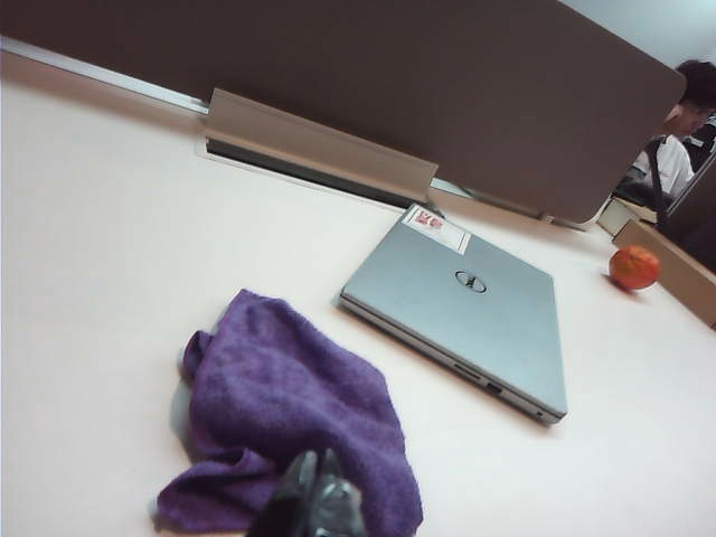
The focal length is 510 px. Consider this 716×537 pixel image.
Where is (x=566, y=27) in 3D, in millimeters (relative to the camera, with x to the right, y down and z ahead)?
(301, -366, 772)

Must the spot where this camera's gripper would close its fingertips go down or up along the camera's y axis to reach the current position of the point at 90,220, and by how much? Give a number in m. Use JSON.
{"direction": "up", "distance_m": 0.078}

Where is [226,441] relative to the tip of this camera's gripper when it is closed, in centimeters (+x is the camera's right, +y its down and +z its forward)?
(-6.8, 5.6, 18.4)

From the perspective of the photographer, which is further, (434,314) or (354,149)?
(354,149)

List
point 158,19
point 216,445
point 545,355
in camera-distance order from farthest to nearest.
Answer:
1. point 158,19
2. point 545,355
3. point 216,445

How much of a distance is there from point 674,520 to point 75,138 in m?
0.66

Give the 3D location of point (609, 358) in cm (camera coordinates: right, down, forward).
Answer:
(29.7, 10.9, 62.8)

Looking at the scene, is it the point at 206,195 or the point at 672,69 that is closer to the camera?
the point at 206,195

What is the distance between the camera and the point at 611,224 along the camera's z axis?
1.21m

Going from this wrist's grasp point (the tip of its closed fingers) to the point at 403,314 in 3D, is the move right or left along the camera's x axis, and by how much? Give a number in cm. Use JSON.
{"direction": "right", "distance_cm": 4.2}

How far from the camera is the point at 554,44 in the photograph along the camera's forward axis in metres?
0.79

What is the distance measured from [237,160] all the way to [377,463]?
1.588 feet

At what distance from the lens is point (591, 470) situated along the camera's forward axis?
43.0 cm

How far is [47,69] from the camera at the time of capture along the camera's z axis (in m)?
0.64

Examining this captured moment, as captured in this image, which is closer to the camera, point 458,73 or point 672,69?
point 458,73

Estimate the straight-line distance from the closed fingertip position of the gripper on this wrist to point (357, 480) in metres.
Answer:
0.19

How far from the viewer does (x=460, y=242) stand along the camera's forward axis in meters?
0.69

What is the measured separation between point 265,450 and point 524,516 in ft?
0.64

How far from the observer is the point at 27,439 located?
0.840 feet

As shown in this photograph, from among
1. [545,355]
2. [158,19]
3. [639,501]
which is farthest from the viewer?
[158,19]

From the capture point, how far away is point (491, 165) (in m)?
0.91

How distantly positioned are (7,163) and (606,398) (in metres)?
0.62

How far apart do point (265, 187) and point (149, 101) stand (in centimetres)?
22.4

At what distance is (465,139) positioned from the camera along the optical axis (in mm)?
859

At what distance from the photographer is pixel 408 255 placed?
57.9 cm

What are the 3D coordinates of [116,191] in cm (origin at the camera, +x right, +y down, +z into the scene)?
(-23.4, -7.3, 47.6)

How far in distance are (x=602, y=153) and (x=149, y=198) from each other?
2.650 feet
